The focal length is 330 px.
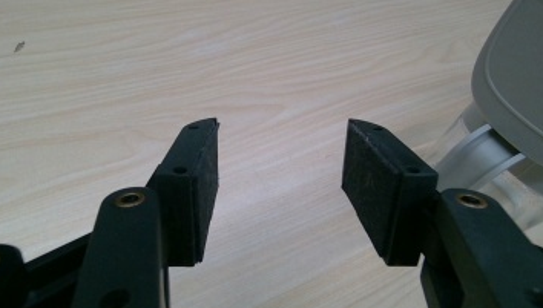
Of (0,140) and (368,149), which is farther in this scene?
(0,140)

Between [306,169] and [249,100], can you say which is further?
[249,100]

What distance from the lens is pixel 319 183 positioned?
241 millimetres

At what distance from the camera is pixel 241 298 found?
0.185m

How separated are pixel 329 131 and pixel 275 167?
0.062 metres

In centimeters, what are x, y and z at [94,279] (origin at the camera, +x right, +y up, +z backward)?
(-2.9, -2.0, -5.3)

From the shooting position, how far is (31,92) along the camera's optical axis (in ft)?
0.814

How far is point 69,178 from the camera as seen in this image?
0.693 ft

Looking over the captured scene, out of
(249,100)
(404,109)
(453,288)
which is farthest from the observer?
(404,109)

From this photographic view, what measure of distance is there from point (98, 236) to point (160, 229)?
11 millimetres

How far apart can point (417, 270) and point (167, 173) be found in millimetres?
189

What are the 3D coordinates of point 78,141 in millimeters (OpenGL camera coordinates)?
(-135, 9, -229)

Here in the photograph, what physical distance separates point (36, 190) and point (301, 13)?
0.317 meters

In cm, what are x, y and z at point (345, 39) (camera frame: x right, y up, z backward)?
(8.1, 12.6, -36.4)

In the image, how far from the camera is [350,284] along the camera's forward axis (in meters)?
0.200

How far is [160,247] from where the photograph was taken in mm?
62

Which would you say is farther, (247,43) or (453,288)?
(247,43)

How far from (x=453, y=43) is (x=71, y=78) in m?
0.405

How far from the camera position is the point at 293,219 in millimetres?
220

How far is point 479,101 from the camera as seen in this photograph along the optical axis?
0.531 feet

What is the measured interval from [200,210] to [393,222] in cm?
4.9

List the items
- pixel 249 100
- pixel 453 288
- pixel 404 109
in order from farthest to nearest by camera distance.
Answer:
pixel 404 109
pixel 249 100
pixel 453 288

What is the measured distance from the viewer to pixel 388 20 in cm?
40.5
